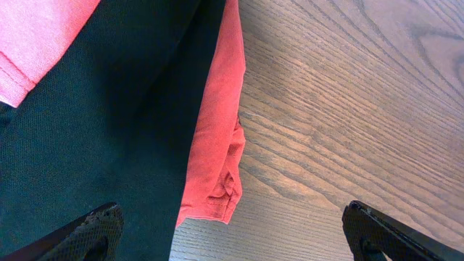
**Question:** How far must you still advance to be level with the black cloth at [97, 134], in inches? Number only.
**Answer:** 2.9

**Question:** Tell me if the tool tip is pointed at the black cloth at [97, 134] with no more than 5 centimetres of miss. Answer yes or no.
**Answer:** No.

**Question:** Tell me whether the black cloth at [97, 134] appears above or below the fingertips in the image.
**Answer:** Above.

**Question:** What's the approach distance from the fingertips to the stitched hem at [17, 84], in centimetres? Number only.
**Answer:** 6.6

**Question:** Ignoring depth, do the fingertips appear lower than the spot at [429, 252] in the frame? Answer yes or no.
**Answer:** No.

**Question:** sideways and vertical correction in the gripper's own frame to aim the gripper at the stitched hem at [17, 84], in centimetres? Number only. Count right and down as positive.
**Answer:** (-12.9, -3.6)

